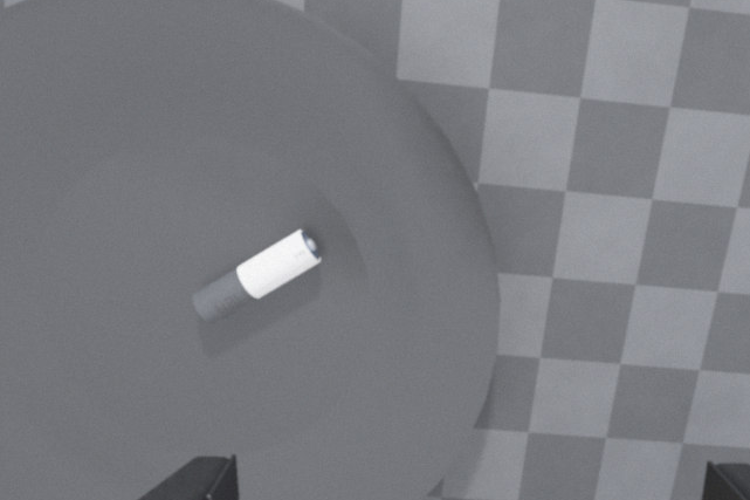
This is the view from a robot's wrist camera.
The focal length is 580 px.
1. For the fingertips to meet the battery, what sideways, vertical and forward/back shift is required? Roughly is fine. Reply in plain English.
Seen from the gripper's frame, the fingertips reach the battery by moving 73 mm left, 16 mm up and 114 mm forward.
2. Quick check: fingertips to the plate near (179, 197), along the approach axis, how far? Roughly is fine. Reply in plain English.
The fingertips would come level with the plate after a forward move of 127 mm.
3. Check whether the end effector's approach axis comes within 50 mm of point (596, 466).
No.
